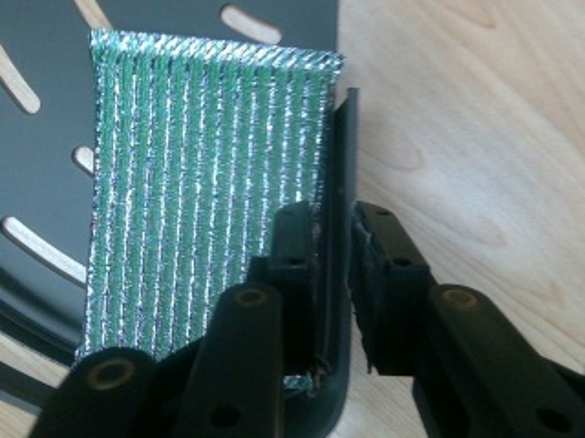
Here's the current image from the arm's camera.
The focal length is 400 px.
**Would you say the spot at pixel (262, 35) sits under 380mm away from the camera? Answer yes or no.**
Yes

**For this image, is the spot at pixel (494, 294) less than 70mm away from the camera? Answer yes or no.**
No

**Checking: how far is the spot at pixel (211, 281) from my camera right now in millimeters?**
145mm

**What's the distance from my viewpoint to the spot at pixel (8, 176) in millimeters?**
155mm

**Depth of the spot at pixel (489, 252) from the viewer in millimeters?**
172mm

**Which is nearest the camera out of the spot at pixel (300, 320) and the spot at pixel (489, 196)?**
The spot at pixel (300, 320)

